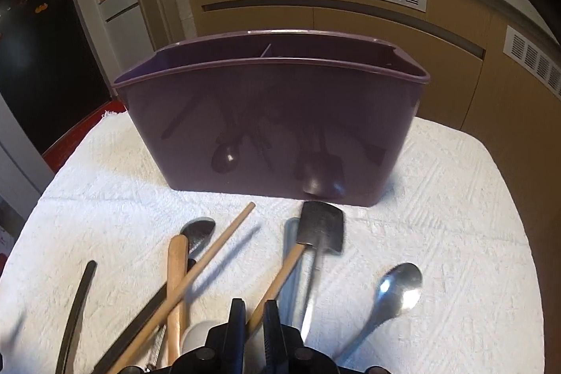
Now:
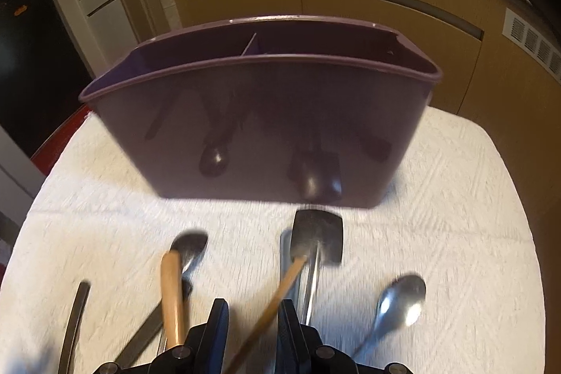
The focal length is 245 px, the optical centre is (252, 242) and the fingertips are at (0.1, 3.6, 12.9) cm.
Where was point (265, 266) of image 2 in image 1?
[269, 252]
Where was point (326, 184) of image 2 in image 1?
[328, 183]
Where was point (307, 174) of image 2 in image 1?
[311, 174]
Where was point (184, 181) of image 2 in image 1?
[196, 176]
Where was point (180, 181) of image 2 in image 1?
[193, 176]
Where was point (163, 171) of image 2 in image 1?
[178, 165]
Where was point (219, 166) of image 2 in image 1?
[230, 164]
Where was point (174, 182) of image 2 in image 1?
[187, 176]
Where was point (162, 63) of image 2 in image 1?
[184, 66]
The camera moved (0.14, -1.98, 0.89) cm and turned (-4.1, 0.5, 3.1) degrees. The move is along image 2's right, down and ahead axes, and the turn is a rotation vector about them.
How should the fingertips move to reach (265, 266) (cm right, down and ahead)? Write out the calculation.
In image 1: (269, 252)
Lens distortion: small
Corrected for the turn = (269, 252) rotated by (4.1, -0.5, -3.1) degrees = (267, 234)
Shift in y = 234 − 266 = -32 px
Pixels from centre = 234 − 242 = -8 px
Depth = (focal length × move down − pixels from centre × move ahead) / shift = (245 × (-1.98) − (-8) × 0.89) / (-32) = (-485.1 − (-7.12)) / (-32) = -477.98 / (-32) = 14.9 cm
Right of the camera = (x − centre x) × depth / focal length = (265 − 252) × 14.9 / 245 = 0.8 cm
Down from the camera = (y − centre y) × depth / focal length = (266 − 242) × 14.9 / 245 = 1.5 cm
From the fingertips = (right, down, depth) − fingertips = (0.8, 1.5, 14.9) − (0.1, 3.6, 12.9) = (0.7, -2.1, 2.0) cm
Between the fingers? no
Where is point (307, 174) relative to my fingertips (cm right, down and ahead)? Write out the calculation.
In image 1: (311, 174)
Lens distortion: too large to triangulate
Depth by eye ≈ 13.5 cm
Right of the camera ≈ 3.1 cm
Down from the camera ≈ -3.9 cm
From the fingertips = (right, down, depth) − fingertips = (3.1, -3.9, 13.5) − (0.1, 3.6, 12.9) = (3.0, -7.5, 0.6) cm
Between the fingers? no
